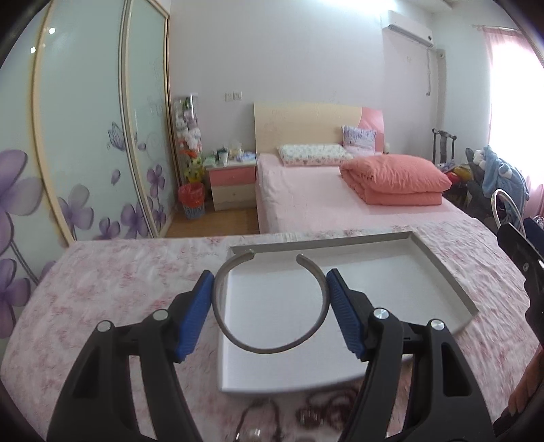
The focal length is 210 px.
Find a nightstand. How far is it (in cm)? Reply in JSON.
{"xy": [231, 181], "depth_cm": 191.1}
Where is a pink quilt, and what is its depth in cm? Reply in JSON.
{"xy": [119, 281], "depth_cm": 27.6}
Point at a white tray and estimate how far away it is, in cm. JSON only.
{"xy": [272, 298], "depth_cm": 26.2}
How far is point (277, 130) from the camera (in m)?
1.979
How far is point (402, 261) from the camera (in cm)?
30.4
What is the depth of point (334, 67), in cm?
172.3
